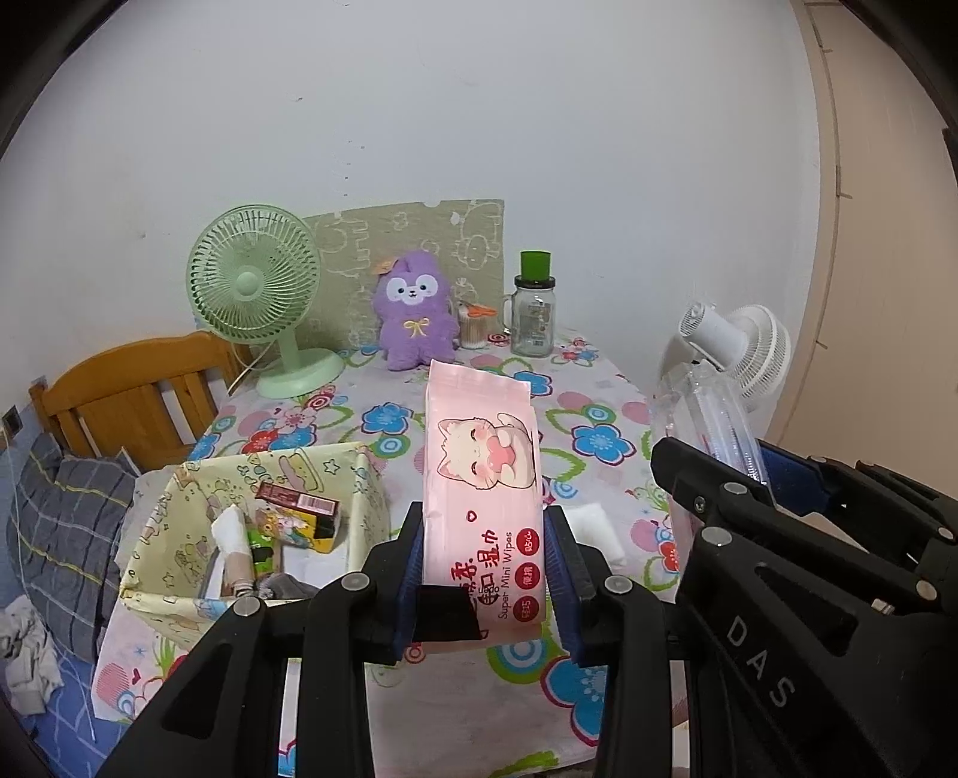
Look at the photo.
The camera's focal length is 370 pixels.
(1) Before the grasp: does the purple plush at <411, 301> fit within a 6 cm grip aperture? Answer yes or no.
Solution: no
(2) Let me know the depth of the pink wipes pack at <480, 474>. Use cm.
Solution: approx. 11.4 cm
